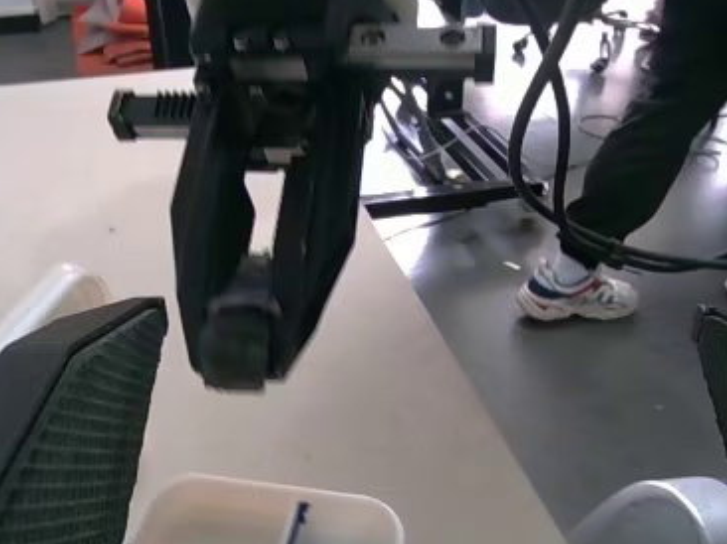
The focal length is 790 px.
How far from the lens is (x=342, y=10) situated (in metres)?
0.192

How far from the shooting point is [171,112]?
8.42 inches

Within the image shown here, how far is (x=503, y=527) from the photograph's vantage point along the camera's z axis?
26.6 cm

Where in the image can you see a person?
(662, 128)

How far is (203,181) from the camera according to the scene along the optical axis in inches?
7.50

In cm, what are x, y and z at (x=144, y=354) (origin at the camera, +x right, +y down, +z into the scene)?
(-2.7, 1.0, 9.7)

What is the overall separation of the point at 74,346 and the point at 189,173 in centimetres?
12.0

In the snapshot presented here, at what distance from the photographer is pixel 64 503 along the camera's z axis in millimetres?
71

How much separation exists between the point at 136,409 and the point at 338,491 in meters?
0.197

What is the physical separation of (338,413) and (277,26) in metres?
0.174

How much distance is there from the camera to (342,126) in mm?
200

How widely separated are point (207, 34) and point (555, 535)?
0.632ft

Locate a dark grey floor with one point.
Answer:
[539,394]

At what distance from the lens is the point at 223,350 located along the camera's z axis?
0.574 feet

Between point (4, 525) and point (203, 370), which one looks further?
point (203, 370)

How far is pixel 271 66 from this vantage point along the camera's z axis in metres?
0.191

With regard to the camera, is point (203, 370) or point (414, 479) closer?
point (203, 370)

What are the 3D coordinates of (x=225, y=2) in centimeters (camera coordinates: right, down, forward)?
(-3.3, -6.5, 18.9)
